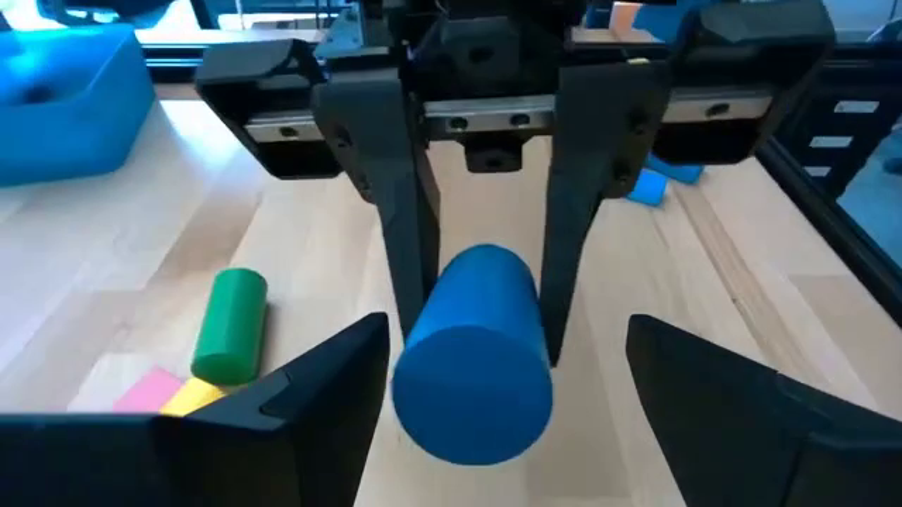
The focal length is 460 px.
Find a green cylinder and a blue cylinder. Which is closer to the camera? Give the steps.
Green cylinder: pixel (227, 352), depth ≈ 22.6 cm
Blue cylinder: pixel (471, 382), depth ≈ 8.1 cm
Comparison: 8.1 < 22.6
Closer to the camera: blue cylinder
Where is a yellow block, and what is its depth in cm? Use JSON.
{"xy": [199, 387], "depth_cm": 21.1}
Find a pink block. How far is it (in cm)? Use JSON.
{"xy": [158, 386], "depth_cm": 22.6}
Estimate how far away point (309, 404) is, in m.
0.064
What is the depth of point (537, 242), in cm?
32.4
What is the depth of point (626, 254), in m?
0.315
